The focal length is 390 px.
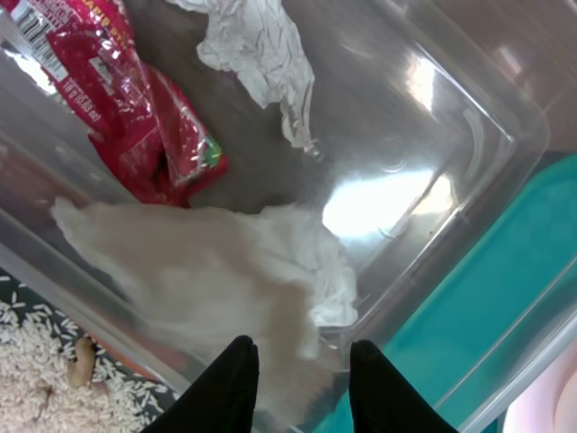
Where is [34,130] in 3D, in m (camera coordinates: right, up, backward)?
(-0.134, 0.046, -0.211)

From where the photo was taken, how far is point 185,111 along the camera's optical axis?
0.189 m

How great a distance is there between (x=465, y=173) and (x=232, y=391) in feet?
0.631

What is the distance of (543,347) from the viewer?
0.421 ft

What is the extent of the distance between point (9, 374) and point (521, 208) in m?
0.308

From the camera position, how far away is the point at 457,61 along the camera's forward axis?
8.20 inches

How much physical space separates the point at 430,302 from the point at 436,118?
0.343 feet

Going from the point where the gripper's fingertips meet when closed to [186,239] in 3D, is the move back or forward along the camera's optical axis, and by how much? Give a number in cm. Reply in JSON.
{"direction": "forward", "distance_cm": 10.4}

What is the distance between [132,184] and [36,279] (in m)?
0.081

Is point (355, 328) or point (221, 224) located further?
point (355, 328)

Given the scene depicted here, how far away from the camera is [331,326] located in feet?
0.741

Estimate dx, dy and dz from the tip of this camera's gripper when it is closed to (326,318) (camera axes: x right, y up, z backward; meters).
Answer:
(0.019, -0.024, -0.127)

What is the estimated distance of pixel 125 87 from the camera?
18.2 centimetres

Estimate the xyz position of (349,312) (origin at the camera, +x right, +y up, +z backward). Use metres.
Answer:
(0.035, -0.055, -0.225)

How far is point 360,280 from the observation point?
0.736ft

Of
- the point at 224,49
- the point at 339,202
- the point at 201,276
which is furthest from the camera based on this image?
the point at 339,202

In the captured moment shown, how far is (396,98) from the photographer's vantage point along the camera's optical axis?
0.212 m

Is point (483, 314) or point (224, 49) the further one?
point (483, 314)

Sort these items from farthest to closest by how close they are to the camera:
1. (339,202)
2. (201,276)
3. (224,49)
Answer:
(339,202)
(201,276)
(224,49)

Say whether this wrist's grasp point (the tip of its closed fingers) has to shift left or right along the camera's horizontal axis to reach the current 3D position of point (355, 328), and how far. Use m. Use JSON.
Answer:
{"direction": "right", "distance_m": 0.036}

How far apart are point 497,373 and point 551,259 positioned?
75 mm

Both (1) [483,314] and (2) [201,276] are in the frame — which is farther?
(1) [483,314]

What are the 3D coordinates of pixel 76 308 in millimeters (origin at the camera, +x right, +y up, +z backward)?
(-115, -50, -215)

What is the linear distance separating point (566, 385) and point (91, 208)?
29.1 cm

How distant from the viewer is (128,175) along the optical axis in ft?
0.628

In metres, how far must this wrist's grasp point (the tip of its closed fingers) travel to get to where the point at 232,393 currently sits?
0.029

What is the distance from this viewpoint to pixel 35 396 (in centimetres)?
22.8
